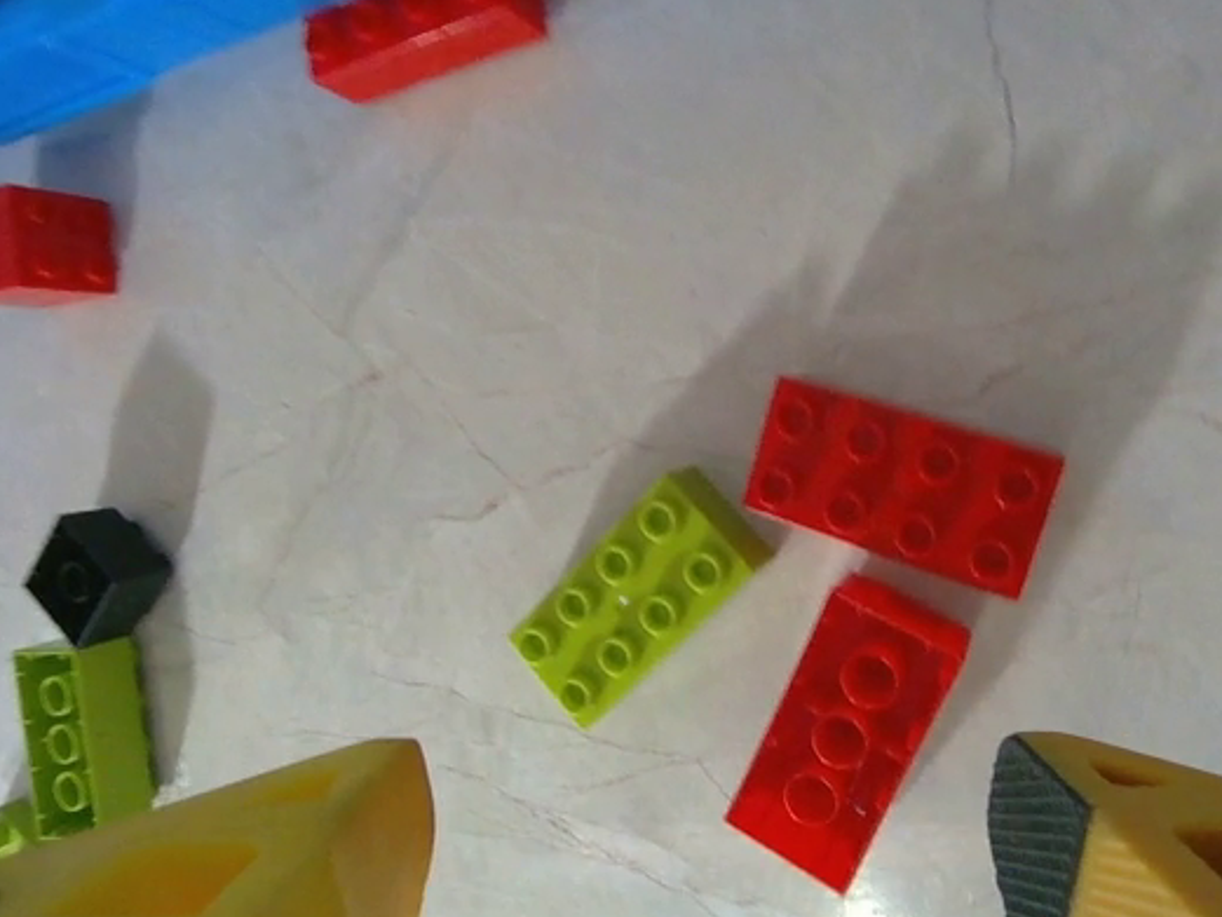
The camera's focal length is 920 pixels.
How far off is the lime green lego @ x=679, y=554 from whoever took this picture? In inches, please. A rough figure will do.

roughly 9 inches

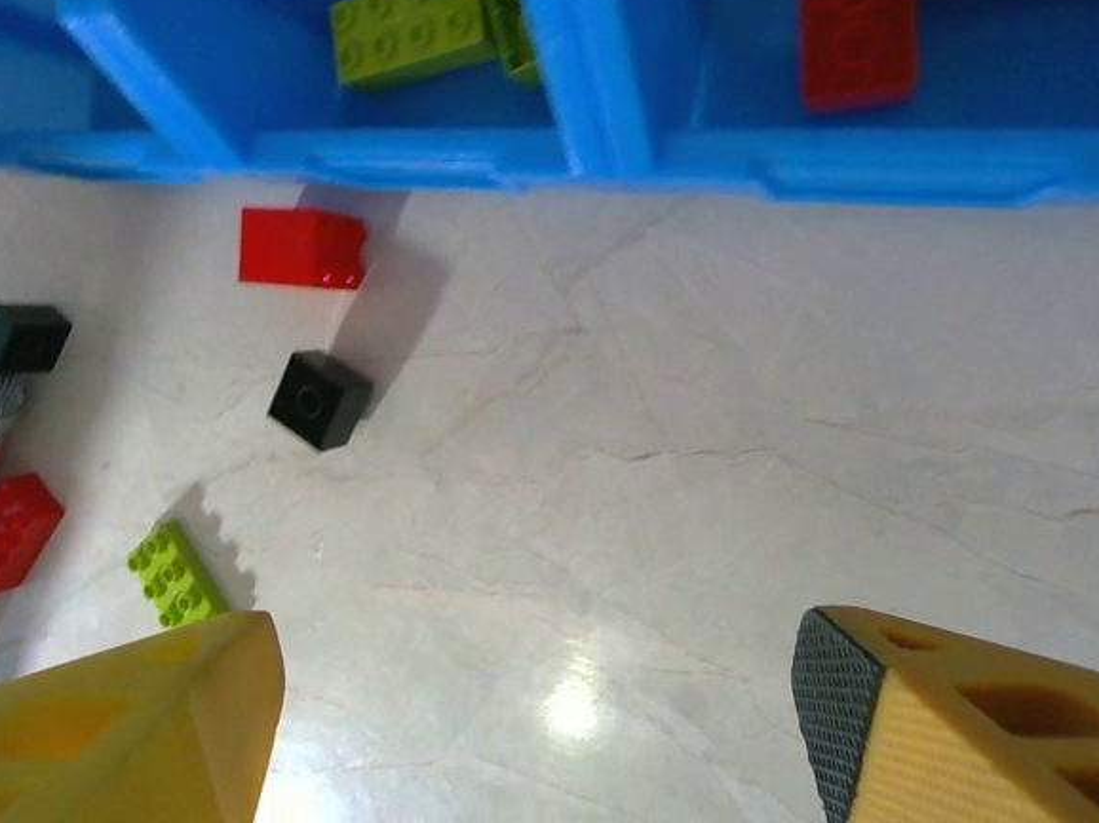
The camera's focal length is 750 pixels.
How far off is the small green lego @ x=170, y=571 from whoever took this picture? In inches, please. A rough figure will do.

roughly 14 inches

